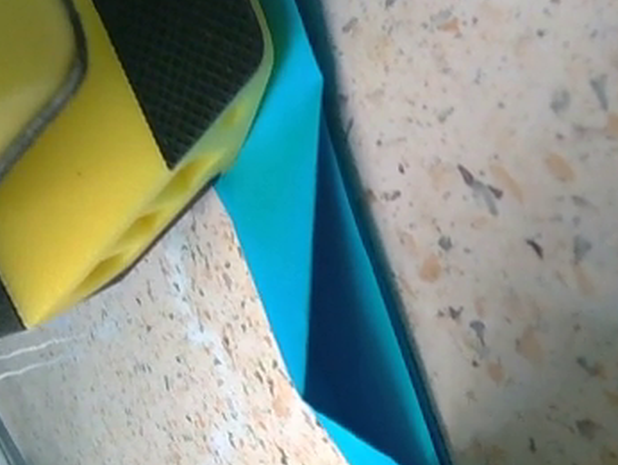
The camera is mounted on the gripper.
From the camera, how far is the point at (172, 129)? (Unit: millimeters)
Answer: 93 mm
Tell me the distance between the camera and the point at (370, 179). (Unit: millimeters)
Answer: 89 mm
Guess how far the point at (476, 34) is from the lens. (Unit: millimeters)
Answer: 69 mm
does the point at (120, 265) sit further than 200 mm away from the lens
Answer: No
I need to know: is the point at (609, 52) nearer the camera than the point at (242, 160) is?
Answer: Yes
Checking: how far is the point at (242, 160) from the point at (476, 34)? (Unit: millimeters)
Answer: 53 mm
